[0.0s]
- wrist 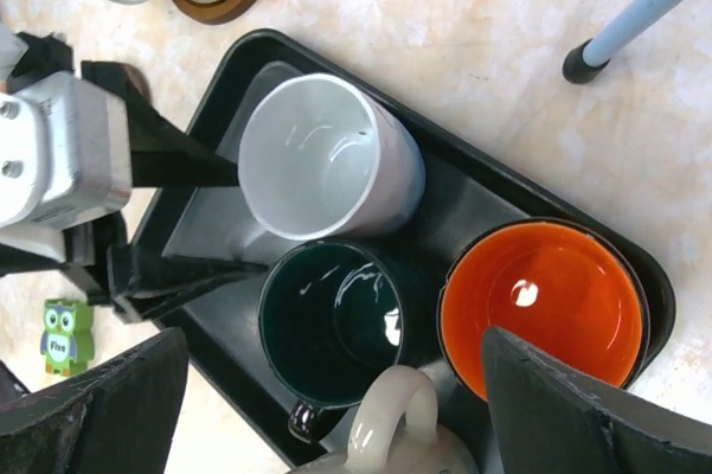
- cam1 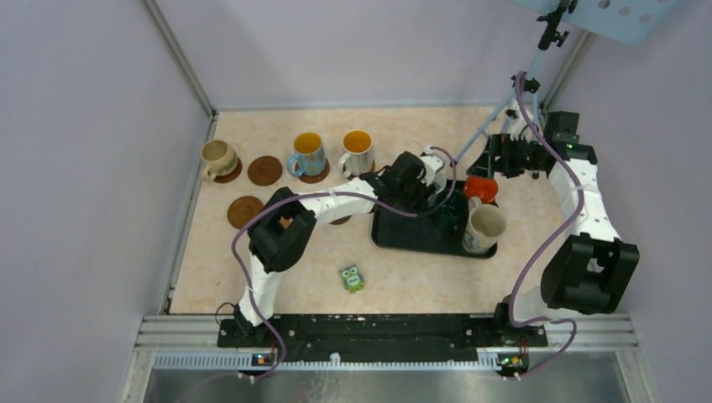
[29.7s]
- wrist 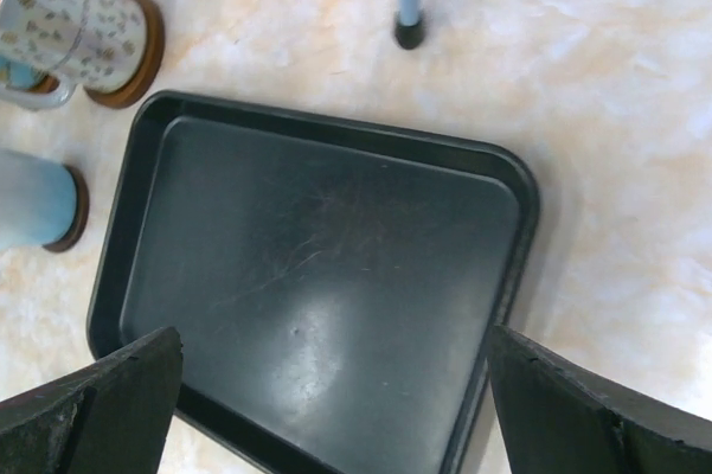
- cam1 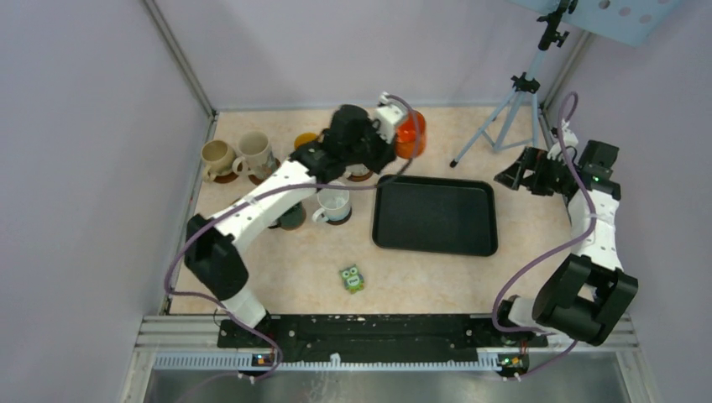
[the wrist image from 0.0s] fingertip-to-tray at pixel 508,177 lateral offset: 9.4 centimeters right
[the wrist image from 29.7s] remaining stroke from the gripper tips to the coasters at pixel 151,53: 35.4 centimeters
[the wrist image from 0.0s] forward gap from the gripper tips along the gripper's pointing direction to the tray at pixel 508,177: 14.3 centimeters
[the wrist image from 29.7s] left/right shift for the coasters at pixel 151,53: 16.8 centimeters left
